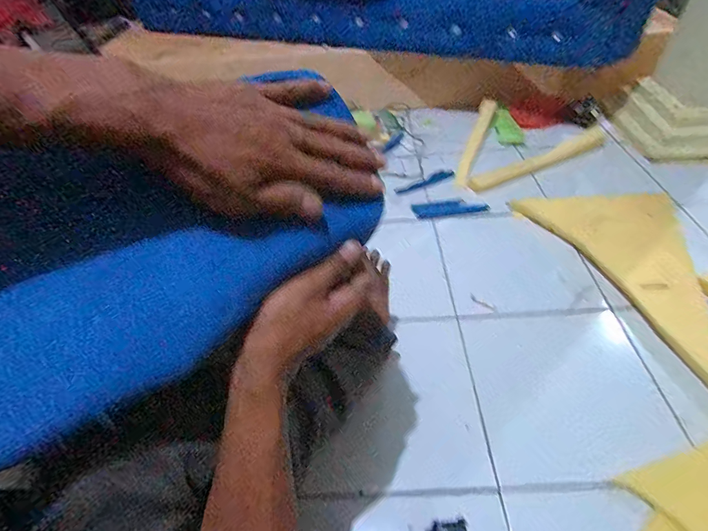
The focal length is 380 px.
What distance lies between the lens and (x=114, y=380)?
279 millimetres

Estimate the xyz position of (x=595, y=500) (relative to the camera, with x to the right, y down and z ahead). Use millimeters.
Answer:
(332, 323, 524)

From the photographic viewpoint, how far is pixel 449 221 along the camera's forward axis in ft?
3.12

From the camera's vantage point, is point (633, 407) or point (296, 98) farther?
point (633, 407)

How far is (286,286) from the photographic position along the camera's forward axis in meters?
0.30

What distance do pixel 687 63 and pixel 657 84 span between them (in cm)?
7.3

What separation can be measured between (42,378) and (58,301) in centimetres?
5.4

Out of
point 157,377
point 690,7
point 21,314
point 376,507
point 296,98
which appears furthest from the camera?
point 690,7

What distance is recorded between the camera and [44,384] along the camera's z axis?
0.848ft

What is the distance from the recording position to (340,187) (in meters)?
0.30

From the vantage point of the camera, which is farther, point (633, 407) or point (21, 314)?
point (633, 407)

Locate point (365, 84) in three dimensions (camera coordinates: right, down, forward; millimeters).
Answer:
(41, -623, 1319)

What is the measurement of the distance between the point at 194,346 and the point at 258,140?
16.4cm

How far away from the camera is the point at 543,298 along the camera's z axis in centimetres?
75.9

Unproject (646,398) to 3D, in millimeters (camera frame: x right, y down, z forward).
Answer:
(465, 212, 609)

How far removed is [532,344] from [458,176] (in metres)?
0.53

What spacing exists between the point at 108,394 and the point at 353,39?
1.27 meters

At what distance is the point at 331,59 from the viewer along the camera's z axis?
1.26 metres

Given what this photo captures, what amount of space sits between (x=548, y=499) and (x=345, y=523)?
0.929 ft

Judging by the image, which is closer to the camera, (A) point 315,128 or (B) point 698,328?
(A) point 315,128

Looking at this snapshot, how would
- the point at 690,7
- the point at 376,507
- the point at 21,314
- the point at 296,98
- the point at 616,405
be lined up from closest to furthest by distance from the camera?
the point at 21,314 < the point at 296,98 < the point at 376,507 < the point at 616,405 < the point at 690,7

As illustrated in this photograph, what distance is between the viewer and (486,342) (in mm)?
725

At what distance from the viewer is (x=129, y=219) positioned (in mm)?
258
